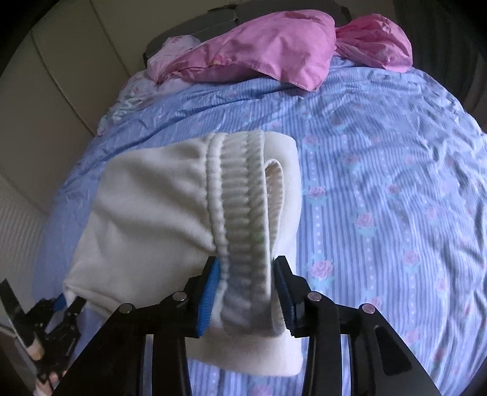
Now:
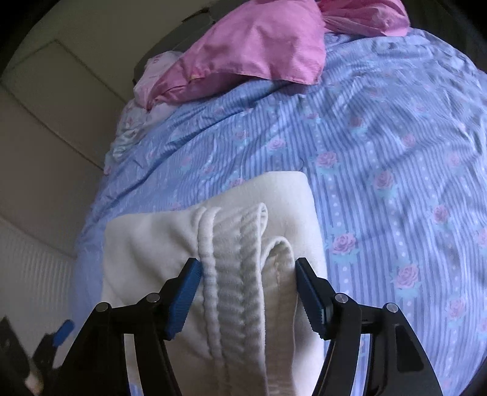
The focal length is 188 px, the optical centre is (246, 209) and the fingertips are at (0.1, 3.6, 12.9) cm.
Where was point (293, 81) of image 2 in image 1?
[297, 85]
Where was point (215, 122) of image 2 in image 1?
[225, 103]
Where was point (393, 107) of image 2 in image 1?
[369, 119]
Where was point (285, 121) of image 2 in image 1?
[284, 112]
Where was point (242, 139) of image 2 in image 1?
[248, 117]
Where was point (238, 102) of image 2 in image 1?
[249, 91]
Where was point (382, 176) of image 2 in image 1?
[350, 157]
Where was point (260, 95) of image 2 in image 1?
[268, 90]
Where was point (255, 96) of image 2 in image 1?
[264, 90]
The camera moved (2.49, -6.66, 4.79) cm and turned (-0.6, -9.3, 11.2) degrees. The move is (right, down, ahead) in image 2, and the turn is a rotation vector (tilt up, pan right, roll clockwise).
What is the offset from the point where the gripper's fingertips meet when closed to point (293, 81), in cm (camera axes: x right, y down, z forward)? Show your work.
Match in image 1: (297, 85)
Lens distortion: too large to triangulate
Depth by eye ≈ 23.0 cm
Right of the camera ≈ 7.1 cm
Down from the camera ≈ -19.4 cm
Offset = (right, down, depth) - fingertips = (7.1, -19.4, 23.0) - (0.1, 3.6, 12.9) = (7.0, -23.0, 10.1) cm
Between the fingers? no
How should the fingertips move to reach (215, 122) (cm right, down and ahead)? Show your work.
Match in image 1: (225, 103)
Lens distortion: too large to triangulate
Depth by eye ≈ 30.5 cm
Right of the camera ≈ -5.6 cm
Down from the camera ≈ -15.3 cm
Offset = (right, down, depth) - fingertips = (-5.6, -15.3, 30.5) - (0.1, 3.6, 12.9) = (-5.7, -18.9, 17.6) cm
Between the fingers? no
